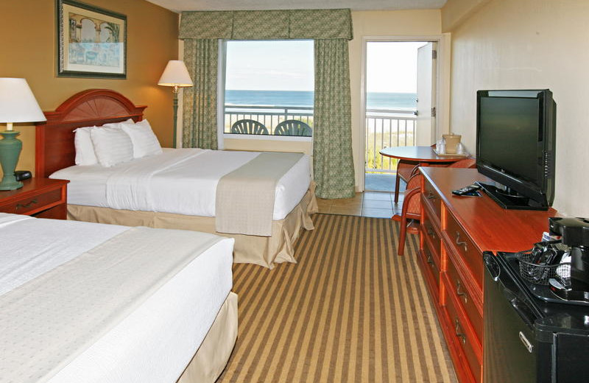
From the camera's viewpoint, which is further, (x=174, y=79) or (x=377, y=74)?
(x=377, y=74)

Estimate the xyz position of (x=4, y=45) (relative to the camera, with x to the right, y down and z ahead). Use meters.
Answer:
(-2.25, -1.13, 3.61)

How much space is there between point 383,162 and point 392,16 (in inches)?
110

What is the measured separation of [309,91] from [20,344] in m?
5.97

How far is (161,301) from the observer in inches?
60.9

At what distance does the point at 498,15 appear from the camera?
3812mm

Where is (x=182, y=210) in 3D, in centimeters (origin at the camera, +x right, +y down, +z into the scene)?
(-91, 15, 377)

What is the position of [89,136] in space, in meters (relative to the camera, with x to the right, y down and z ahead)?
(-1.91, -0.51, 4.32)

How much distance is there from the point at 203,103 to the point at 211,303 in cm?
498

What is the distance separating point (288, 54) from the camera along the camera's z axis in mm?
6695

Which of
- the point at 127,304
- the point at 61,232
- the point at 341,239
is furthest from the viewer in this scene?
the point at 341,239

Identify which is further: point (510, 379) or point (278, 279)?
point (278, 279)

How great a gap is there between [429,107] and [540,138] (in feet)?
14.6

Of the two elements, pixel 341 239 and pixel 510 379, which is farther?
pixel 341 239

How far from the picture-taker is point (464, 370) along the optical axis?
205 cm

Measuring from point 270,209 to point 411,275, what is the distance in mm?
1200

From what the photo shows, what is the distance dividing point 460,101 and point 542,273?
4470 mm

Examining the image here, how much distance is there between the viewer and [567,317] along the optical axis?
107cm

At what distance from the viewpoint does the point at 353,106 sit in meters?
6.38

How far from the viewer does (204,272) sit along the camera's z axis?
190 cm

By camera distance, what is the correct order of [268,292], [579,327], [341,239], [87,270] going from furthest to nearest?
[341,239]
[268,292]
[87,270]
[579,327]

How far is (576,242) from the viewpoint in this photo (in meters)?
1.20

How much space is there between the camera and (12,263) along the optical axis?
71.2 inches
